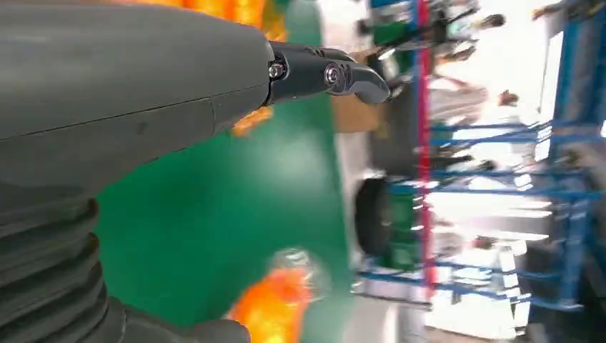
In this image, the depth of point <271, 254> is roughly 0.632 m.
